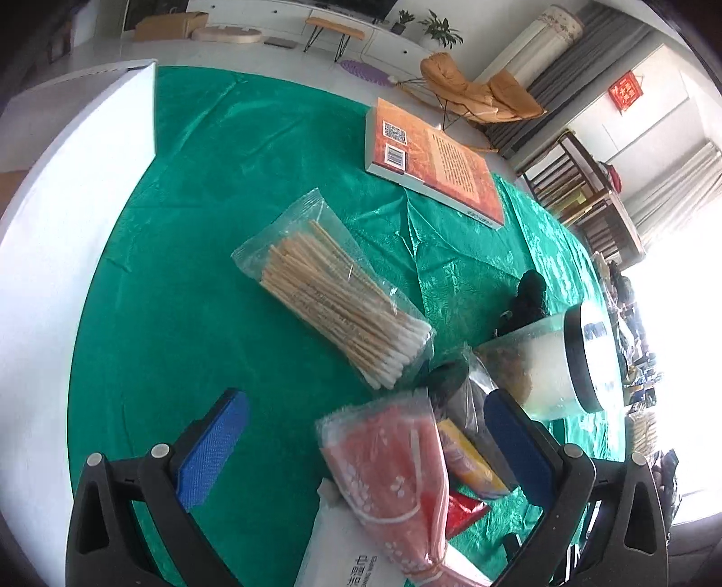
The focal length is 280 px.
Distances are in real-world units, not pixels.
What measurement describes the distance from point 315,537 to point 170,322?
0.160m

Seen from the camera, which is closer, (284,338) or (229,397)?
(229,397)

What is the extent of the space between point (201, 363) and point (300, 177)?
7.17 inches

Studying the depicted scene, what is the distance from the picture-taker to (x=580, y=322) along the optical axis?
0.461 feet

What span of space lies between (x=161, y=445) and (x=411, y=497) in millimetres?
121

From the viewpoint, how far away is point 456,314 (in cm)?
25.4

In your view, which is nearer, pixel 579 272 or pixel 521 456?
pixel 521 456

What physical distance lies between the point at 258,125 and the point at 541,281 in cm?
36.1

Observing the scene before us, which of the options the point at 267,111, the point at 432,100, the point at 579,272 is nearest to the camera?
the point at 267,111

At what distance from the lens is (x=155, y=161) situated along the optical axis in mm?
170

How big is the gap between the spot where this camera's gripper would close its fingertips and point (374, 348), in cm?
4.9

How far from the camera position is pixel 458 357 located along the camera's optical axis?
0.578ft

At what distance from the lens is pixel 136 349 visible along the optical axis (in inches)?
5.06

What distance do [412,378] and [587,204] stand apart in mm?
2118

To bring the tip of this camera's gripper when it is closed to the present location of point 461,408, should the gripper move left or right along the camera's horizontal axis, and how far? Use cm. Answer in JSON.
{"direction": "right", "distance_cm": 5.8}

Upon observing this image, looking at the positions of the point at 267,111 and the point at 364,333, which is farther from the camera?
the point at 267,111

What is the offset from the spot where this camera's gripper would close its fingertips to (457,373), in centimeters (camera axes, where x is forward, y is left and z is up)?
(3.2, -5.7, -0.3)

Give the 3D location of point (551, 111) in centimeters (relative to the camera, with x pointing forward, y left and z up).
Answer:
(145.3, -154.0, 165.0)

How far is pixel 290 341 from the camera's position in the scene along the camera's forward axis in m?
0.178

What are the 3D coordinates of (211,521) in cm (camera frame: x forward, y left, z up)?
(11.1, 9.1, -12.6)

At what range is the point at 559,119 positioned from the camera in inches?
57.10

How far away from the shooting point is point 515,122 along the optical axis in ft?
5.794

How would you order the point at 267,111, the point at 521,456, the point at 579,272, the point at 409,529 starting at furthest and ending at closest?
1. the point at 579,272
2. the point at 267,111
3. the point at 409,529
4. the point at 521,456

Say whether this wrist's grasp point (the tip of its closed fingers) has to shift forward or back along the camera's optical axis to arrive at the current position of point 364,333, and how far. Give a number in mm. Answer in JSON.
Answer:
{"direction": "forward", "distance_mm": 46}

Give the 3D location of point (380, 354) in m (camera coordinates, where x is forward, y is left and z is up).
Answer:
(0.178, -0.010, -0.028)

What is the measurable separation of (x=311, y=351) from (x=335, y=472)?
80 millimetres

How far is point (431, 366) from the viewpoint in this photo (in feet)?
0.629
